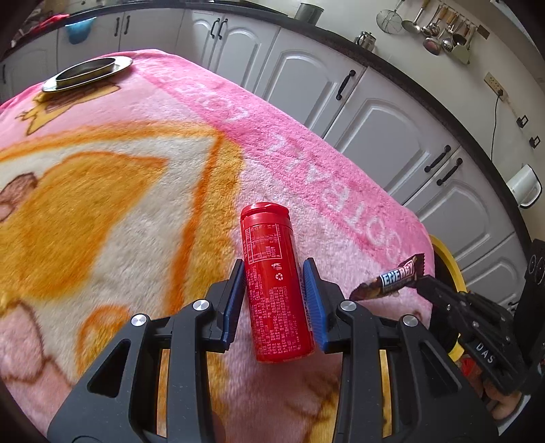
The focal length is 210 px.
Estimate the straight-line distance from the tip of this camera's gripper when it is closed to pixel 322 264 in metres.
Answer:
0.048

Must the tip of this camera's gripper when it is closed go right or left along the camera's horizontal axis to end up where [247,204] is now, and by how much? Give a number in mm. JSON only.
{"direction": "left", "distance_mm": 20}

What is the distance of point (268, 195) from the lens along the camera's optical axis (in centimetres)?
18.0

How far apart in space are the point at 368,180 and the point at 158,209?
0.830 ft

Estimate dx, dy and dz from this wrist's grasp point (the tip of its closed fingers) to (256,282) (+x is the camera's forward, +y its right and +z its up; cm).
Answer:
(-2.6, -0.8, 0.1)

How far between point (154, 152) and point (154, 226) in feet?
0.257

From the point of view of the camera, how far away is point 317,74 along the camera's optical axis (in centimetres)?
62.5

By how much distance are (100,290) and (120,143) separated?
0.138 m

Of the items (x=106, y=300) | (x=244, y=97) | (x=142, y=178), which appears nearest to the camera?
(x=106, y=300)

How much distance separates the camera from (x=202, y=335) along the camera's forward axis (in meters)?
0.067

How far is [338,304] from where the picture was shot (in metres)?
0.079

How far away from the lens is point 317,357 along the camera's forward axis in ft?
0.367

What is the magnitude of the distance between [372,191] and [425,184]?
503 millimetres

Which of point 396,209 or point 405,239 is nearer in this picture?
point 405,239

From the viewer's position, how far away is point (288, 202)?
184 millimetres

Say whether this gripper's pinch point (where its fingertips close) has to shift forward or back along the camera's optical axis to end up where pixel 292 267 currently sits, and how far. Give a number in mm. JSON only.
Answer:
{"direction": "back", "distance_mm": 21}

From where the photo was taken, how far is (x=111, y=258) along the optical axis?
10.1 cm

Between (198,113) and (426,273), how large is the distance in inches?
13.48

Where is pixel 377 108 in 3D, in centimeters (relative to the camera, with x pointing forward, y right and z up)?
(56.0, 34.6, 35.4)

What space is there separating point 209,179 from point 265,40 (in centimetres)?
86.9

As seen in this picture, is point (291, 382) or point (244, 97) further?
point (244, 97)

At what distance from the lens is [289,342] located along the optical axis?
3.39 inches

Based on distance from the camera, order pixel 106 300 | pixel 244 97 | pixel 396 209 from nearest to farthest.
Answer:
1. pixel 106 300
2. pixel 396 209
3. pixel 244 97

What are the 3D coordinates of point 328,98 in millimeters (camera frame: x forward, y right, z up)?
(651, 203, 426)

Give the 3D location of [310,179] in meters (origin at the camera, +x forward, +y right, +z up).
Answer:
(0.217, 0.040, 0.039)

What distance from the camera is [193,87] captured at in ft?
0.847
